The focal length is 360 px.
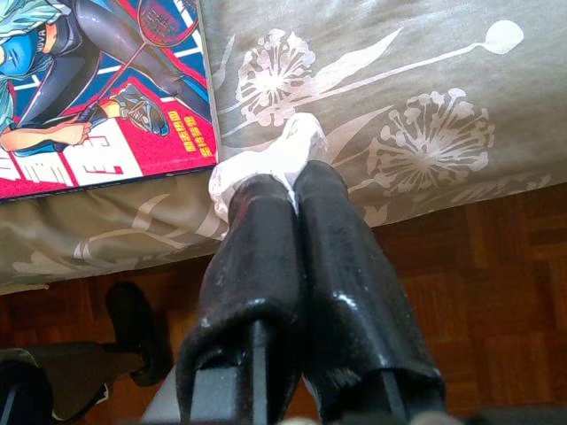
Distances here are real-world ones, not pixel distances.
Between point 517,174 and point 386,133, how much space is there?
118 mm

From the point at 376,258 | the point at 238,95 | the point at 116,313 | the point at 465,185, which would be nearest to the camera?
the point at 376,258

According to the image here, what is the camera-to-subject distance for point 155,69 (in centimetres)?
23.1

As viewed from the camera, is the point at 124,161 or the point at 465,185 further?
the point at 465,185

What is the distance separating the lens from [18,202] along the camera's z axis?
0.834 feet

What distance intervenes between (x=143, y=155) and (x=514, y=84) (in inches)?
9.85

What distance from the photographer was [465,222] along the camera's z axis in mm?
674

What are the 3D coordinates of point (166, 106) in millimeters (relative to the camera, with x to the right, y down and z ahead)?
(-77, -66, 232)

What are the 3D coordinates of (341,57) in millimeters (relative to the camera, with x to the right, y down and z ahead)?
(38, -101, 238)

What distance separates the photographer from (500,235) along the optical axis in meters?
0.67

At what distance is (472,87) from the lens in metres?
0.24

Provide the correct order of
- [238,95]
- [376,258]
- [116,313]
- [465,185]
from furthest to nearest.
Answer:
[116,313] > [465,185] > [238,95] > [376,258]

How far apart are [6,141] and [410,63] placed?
0.911ft

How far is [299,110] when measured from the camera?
0.24 meters

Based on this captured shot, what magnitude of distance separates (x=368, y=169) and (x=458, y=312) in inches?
22.20

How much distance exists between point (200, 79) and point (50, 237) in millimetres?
165

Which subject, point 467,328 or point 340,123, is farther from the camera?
point 467,328

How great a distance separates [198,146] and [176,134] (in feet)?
0.05

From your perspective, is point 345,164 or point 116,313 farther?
point 116,313

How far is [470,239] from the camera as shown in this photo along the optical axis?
677 millimetres

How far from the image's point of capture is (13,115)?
0.788 ft

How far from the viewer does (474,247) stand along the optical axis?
67.8cm

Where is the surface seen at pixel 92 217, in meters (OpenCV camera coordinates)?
(-0.141, 0.007, 0.261)
